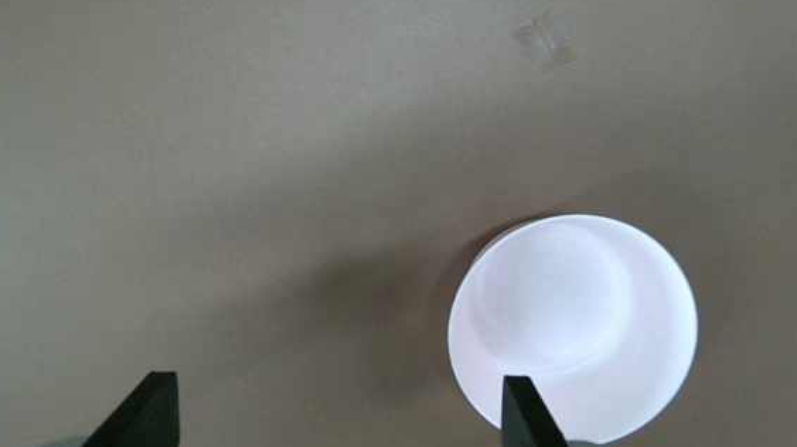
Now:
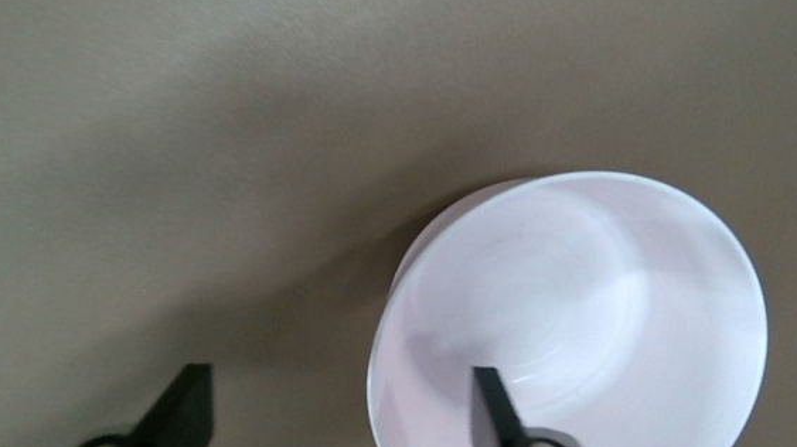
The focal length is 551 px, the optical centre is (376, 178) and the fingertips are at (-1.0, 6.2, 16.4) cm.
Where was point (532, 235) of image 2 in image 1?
[558, 253]
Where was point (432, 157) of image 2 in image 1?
[499, 198]
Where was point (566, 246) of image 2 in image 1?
[580, 263]
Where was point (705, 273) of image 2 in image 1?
[666, 292]
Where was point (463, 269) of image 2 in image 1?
[511, 271]
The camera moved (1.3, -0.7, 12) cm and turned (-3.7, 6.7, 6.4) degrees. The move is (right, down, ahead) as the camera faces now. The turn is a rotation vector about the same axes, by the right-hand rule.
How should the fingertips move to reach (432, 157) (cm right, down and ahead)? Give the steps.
Match in image 1: (499, 198)
Lens distortion: small
With the camera's turn undone = (499, 198) rotated by (3.7, -6.7, -6.4) degrees = (432, 152)
Disparity in y = 152 - 157 = -5 px, too small to triangulate
Depth by eye ≈ 18.3 cm
Right of the camera = (x - centre x) × depth / focal length = (432 - 376) × 18.3 / 551 = 1.9 cm
Down from the camera = (y - centre y) × depth / focal length = (157 - 178) × 18.3 / 551 = -0.7 cm
Offset = (right, down, depth) - fingertips = (1.9, -0.7, 18.3) - (-1.0, 6.2, 16.4) = (2.9, -6.9, 1.9) cm
Would the fingertips close on that exact spot? no
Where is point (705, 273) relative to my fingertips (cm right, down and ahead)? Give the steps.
Match in image 1: (666, 292)
Lens distortion: small
With the camera's turn undone = (666, 292) rotated by (3.7, -6.7, -6.4) degrees = (594, 223)
Disparity in x = 594 - 705 = -111 px
Pixels from centre = 594 - 376 = 218 px
Depth = (focal length × move right - pixels from centre × move ahead) / disparity = (551 × 1.3 - 218 × 12) / (-111) = (716.3 - 2616) / (-111) = -1899.7 / (-111) = 17.1 cm
Right of the camera = (x - centre x) × depth / focal length = (705 - 376) × 17.1 / 551 = 10.2 cm
Down from the camera = (y - centre y) × depth / focal length = (273 - 178) × 17.1 / 551 = 2.9 cm
Offset = (right, down, depth) - fingertips = (10.2, 2.9, 17.1) - (-1.0, 6.2, 16.4) = (11.2, -3.3, 0.7) cm
Would the fingertips close on that exact spot? no
